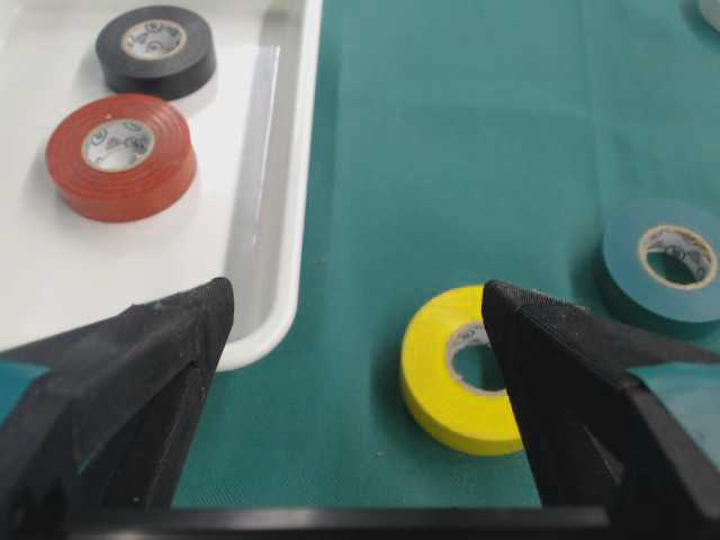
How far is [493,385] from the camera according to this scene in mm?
323

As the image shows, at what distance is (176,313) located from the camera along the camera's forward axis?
131 mm

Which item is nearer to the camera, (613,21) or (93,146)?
(93,146)

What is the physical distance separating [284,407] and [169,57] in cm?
21.6

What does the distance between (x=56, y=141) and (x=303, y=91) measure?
5.15 inches

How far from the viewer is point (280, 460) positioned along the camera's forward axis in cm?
30.5

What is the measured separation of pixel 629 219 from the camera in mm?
355

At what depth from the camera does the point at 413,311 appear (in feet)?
1.133

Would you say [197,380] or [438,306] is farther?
[438,306]

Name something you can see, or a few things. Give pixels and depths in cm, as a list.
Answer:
- yellow tape roll (467, 371): 32.5 cm
- white case (269, 225): 35.9 cm

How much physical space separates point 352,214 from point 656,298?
0.504 feet

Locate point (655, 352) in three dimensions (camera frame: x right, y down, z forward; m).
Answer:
(0.047, 0.014, 0.110)

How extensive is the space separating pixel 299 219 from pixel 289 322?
0.052 metres

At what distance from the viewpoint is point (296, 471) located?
302 mm

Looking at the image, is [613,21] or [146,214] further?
[613,21]

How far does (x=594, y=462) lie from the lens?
4.99 inches

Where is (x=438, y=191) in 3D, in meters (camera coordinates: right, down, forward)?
(0.048, -0.039, 0.386)

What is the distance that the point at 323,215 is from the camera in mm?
376
